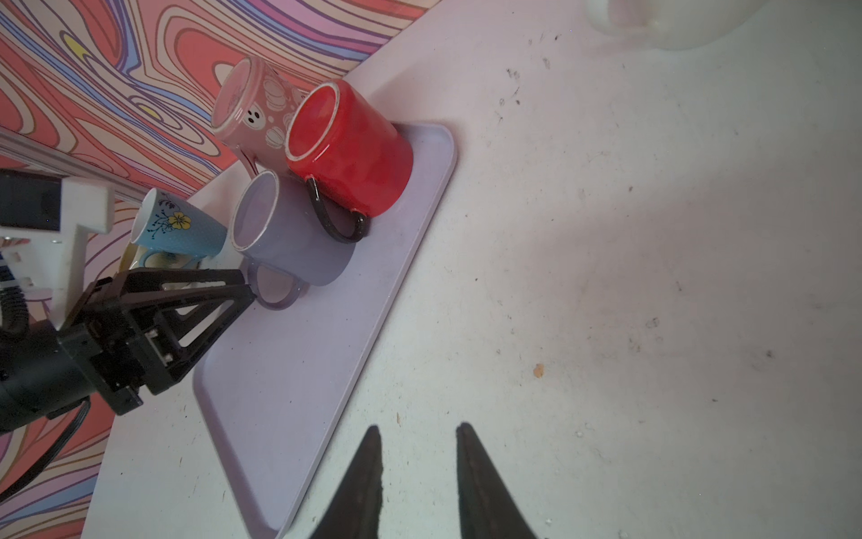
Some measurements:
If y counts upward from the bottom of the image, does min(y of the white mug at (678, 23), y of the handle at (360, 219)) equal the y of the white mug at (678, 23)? No.
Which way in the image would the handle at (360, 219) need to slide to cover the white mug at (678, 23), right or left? Right.
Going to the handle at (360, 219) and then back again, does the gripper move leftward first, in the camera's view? Yes.
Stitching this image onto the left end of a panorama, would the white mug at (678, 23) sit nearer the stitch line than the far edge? Yes.
